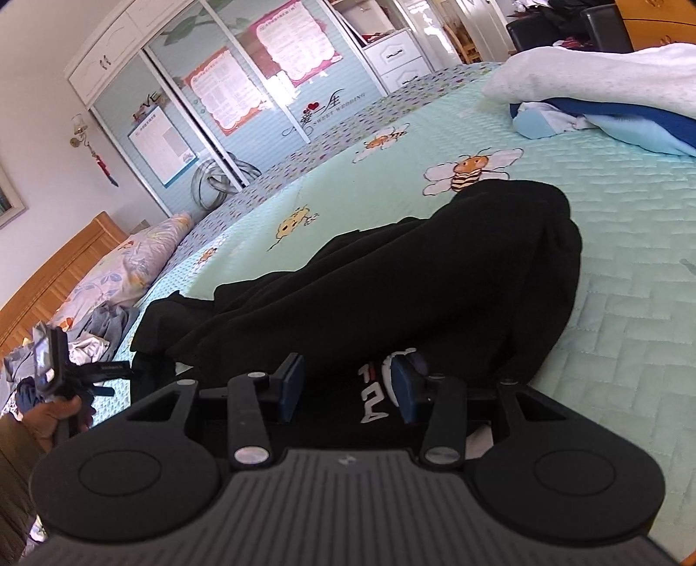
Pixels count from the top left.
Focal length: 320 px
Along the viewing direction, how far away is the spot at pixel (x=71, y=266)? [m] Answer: 1.346 m
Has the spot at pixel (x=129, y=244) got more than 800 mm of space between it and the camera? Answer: Yes
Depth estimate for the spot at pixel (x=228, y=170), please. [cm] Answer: 244.7 cm
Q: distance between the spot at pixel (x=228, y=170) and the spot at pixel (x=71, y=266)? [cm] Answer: 150.4 cm
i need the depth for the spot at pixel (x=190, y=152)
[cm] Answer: 232.2 cm
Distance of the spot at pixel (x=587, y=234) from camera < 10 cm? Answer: No
